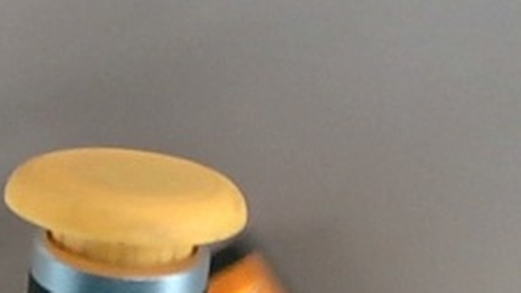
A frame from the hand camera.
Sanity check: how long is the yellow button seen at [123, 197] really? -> approx. 4.0 centimeters
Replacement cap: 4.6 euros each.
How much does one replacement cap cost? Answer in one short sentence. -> One replacement cap costs 4.6 euros.
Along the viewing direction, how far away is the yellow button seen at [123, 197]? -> approx. 14.7 centimeters
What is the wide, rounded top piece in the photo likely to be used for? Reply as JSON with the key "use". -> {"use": "being pressed or gripped by hand"}
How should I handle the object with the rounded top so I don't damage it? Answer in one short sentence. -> Hold it gently but firmly, and avoid knocking or twisting the top hard.
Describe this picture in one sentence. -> A rounded yellow cap sits on a silvery collar with a dark part below it, next to a blurry orange object, against a plain grey background.
